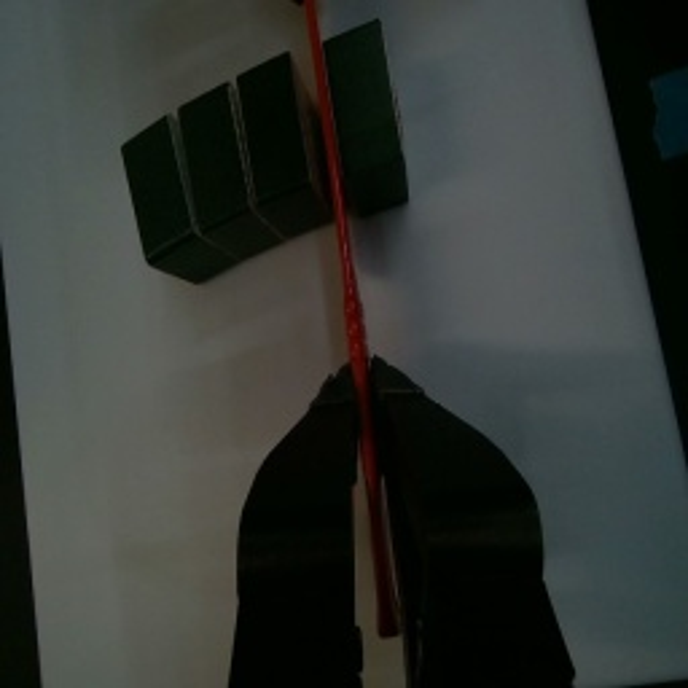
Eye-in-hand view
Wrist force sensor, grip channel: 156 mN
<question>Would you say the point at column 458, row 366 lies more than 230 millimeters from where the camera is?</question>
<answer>nope</answer>
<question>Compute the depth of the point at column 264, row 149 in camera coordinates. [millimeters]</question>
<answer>about 144 millimeters</answer>
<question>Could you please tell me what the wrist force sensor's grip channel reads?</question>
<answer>It reads 156 mN.</answer>
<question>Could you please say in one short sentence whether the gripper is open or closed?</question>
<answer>The gripper is closed around a thin stick.</answer>
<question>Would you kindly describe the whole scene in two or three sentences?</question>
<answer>A black gripper holds a long, thin red stick over a white surface. The stick passes between dark green blocks, with three grouped on the left and one on the right. The lighting is dim, and a piece of blue material is partly visible at the right edge.</answer>
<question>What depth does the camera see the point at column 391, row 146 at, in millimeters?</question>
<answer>about 137 millimeters</answer>
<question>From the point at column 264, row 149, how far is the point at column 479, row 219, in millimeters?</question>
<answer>about 85 millimeters</answer>
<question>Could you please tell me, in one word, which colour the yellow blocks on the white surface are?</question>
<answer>Green.</answer>
